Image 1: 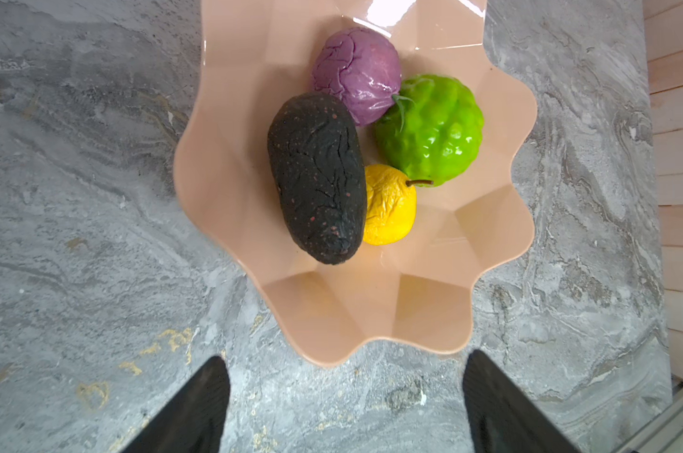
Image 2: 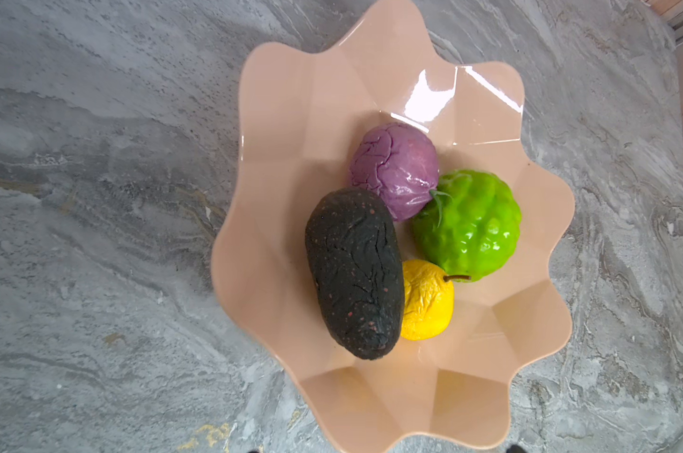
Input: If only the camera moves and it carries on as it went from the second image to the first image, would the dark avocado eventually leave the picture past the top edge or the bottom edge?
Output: the top edge
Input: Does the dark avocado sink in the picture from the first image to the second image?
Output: yes
